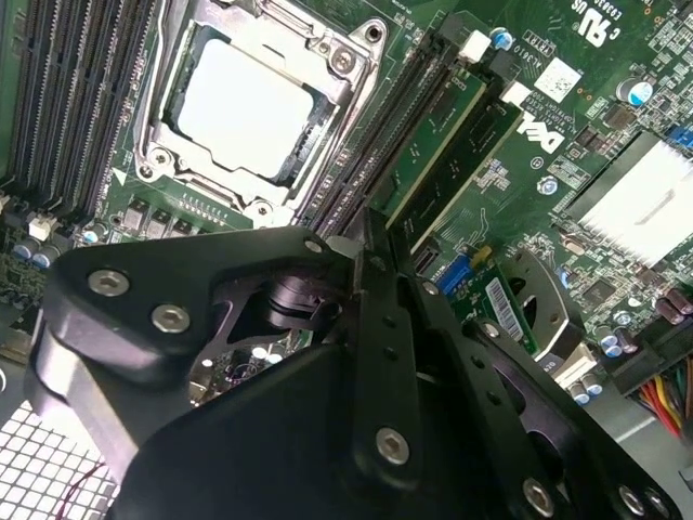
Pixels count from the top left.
Which one is more distant from the lens: the CPU socket @ 244,107 or point 467,247?
point 467,247
How far from the camera would you say the like green stick @ 433,134 is? Give it in inches. Leave out the unit.
6.2
How far into the scene is point 655,156, counting from the camera? Give it in inches. Leave out the unit.
6.4
From where the camera stands, is point 667,186 or point 66,300 closer?
point 66,300
Tell me the distance from the viewpoint to point 91,197. Give it in inches. Leave out the unit.
7.4
Which is further off, point 566,379 or point 586,108?
point 566,379
How far are the CPU socket @ 244,107 and the like green stick @ 433,134 from each other? Give it in inches. Leave out the unit.
2.8
What is the Euclidean distance between point 91,197 and point 667,186? Give it in inches. Leave out the unit.
9.4
